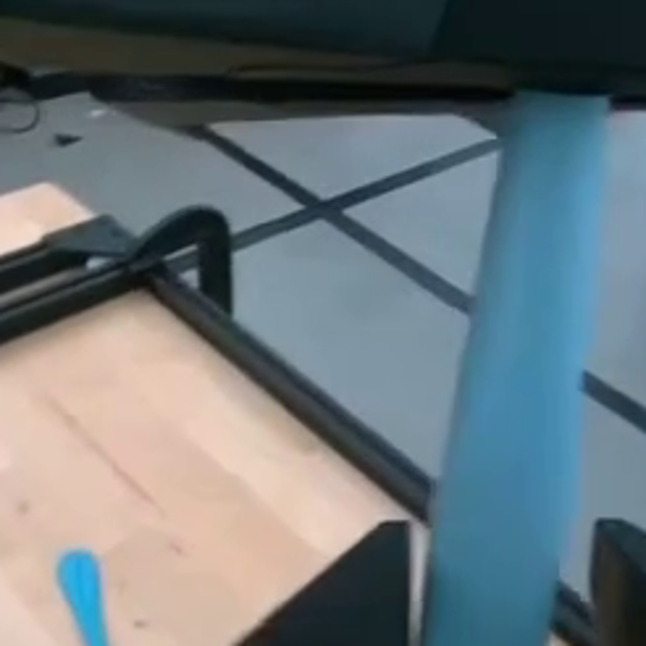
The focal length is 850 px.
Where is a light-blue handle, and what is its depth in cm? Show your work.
Location: (505, 403)
Opposite edges: (454, 412), (577, 436)
Size in the image = √((577 − 454)² + (436 − 412)²) = 125 px
Physical size ≈ 1.3 cm
Depth = focal length × physical size / size in the image = 850 × 1.3 / 125 = 8.8 cm
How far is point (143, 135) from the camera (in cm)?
267.8
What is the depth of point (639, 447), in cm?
186.7
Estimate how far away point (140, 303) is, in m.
0.66
